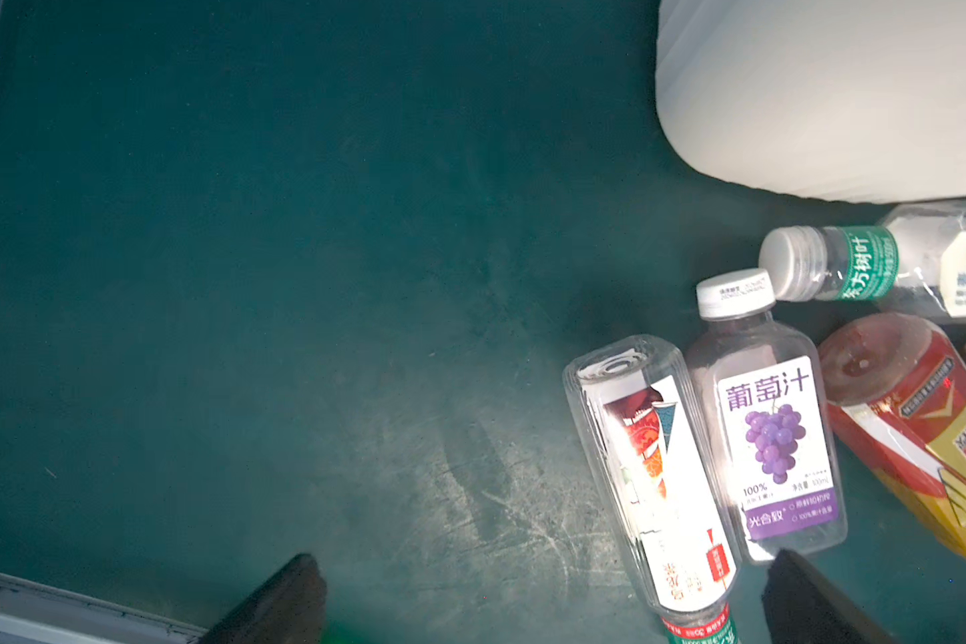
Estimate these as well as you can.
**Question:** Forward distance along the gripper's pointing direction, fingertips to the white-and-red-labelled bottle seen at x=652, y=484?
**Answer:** Approx. 94 mm.

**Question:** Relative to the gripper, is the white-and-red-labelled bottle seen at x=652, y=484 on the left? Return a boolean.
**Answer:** False

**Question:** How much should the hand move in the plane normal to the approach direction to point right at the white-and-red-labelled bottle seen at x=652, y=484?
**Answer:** 53 mm right; 87 mm down.

